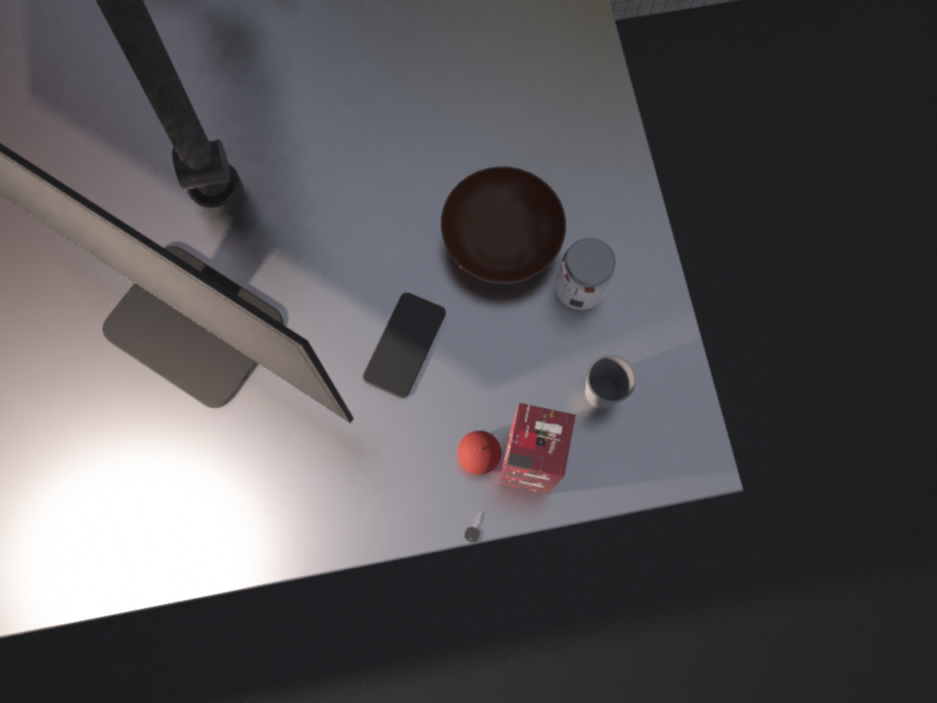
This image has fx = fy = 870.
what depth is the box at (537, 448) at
3.4 feet
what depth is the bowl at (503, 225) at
4.3 feet
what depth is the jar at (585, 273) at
3.9 feet
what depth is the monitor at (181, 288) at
3.0 feet
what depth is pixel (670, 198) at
7.0 feet
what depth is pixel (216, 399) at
4.0 feet
